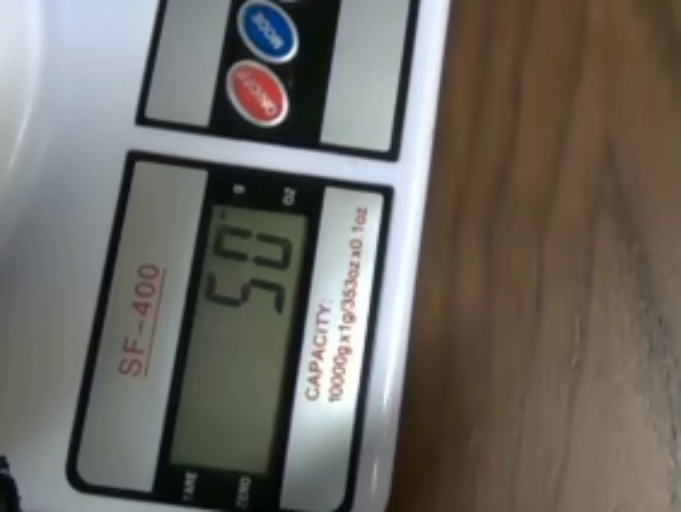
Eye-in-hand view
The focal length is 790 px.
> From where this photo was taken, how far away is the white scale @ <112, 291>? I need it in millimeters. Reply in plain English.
The white scale @ <112, 291> is at a depth of 158 millimeters.
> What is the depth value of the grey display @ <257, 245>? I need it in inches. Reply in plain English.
The camera sees the grey display @ <257, 245> at a depth of 6.3 inches.
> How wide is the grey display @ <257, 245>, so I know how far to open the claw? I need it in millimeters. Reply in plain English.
For the grey display @ <257, 245>, the width is 19 millimeters.
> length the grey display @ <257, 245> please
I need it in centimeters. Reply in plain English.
Taking its longest dimension, the grey display @ <257, 245> measures about 5.1 centimeters.
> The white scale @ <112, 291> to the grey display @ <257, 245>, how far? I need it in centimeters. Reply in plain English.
Taking depth into account, the white scale @ <112, 291> and the grey display @ <257, 245> are 3.0 centimeters apart.
